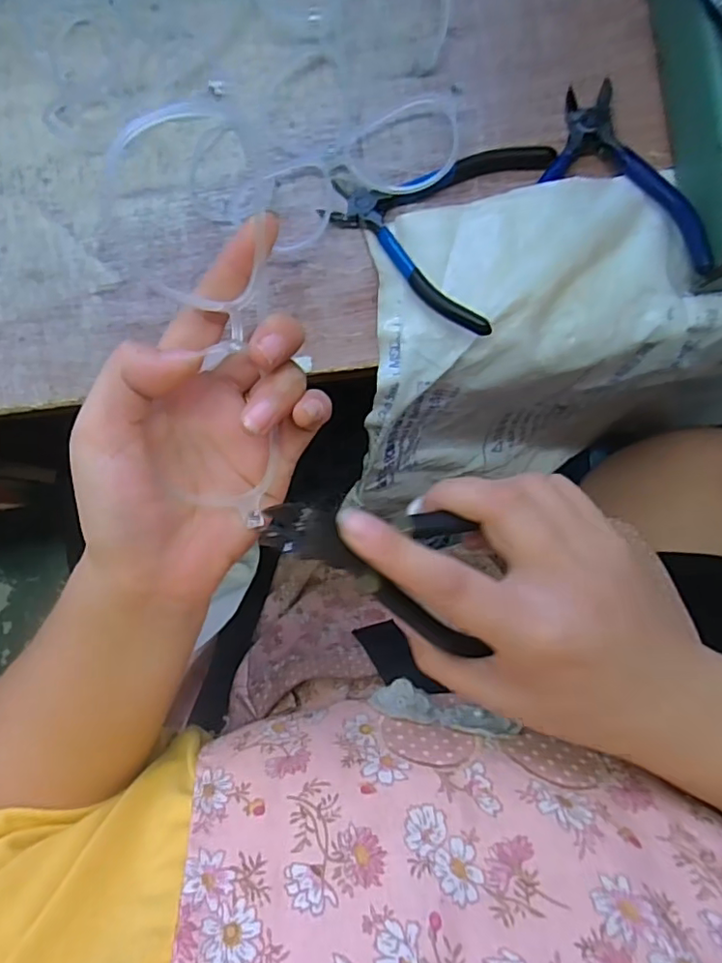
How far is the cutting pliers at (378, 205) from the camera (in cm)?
31.4
